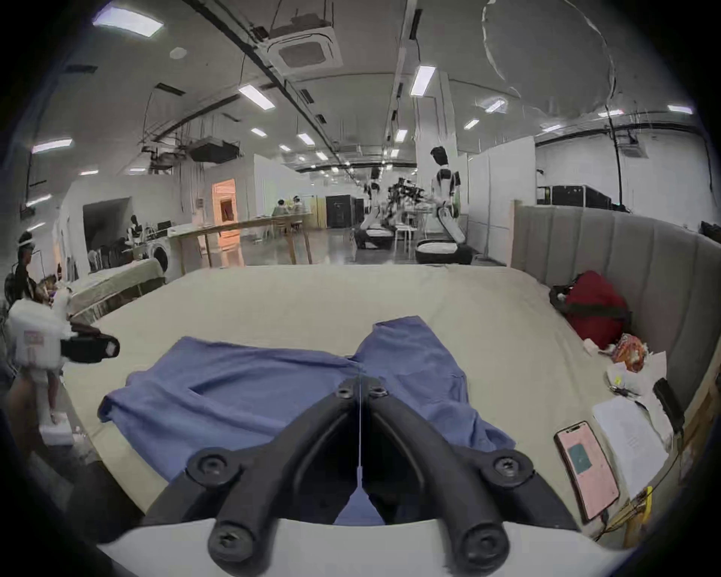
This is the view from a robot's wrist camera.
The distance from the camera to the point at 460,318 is 52.1 cm.
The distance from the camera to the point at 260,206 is 648.7 cm.
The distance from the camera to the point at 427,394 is 28.6 cm.
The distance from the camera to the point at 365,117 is 667.8 cm.
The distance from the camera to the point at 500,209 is 249.4 cm.
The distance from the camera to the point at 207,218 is 636.8 cm.
